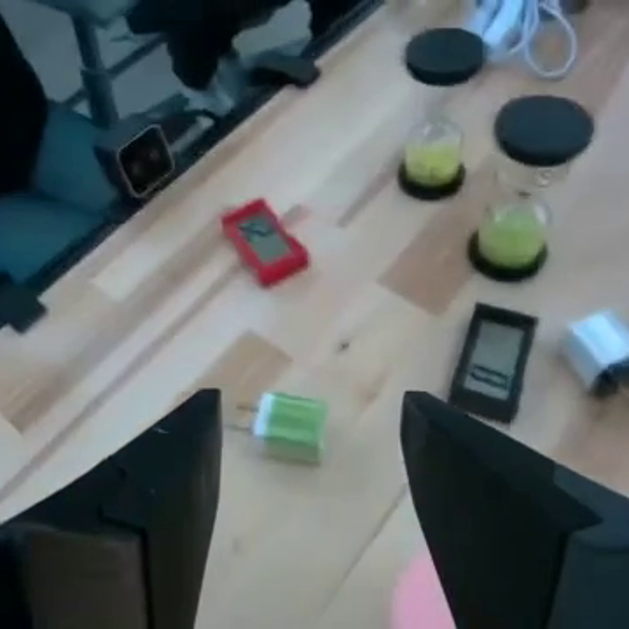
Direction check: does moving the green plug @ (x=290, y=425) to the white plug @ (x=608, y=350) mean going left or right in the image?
right
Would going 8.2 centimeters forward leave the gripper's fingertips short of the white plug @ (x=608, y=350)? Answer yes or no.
yes
